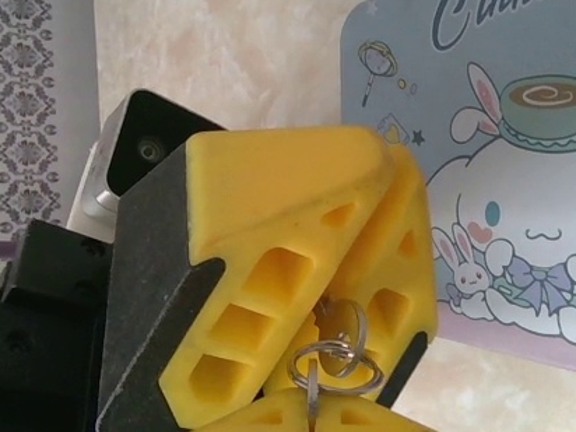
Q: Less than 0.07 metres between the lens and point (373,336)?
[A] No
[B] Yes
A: A
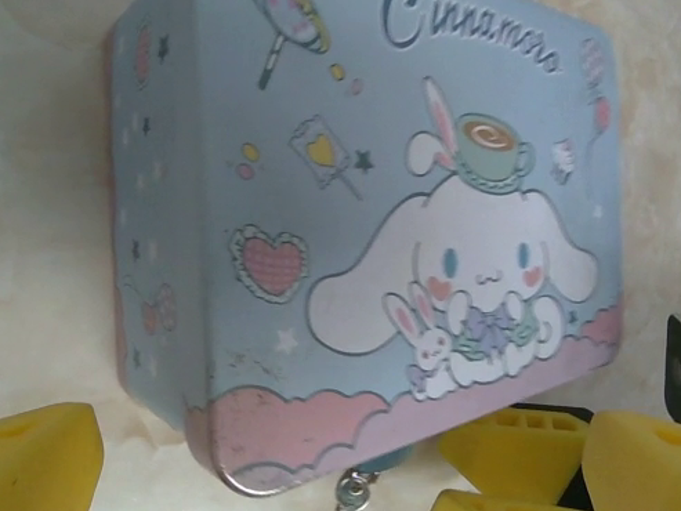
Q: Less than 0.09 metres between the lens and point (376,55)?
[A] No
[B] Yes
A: A
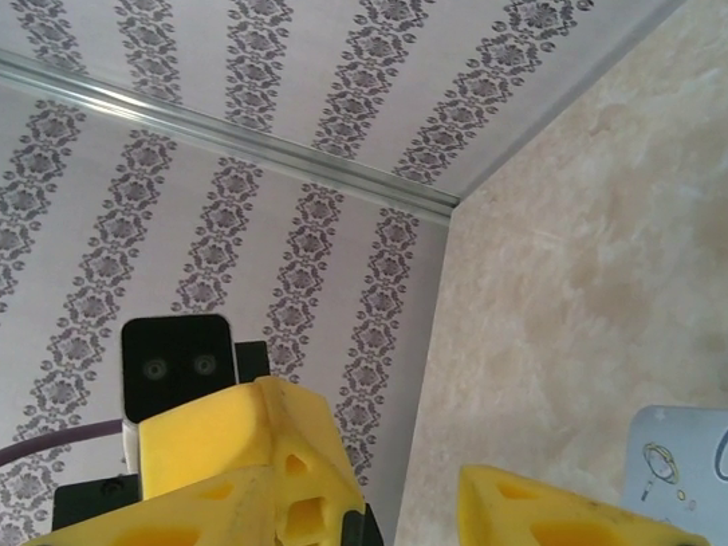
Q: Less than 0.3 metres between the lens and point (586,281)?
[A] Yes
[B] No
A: B
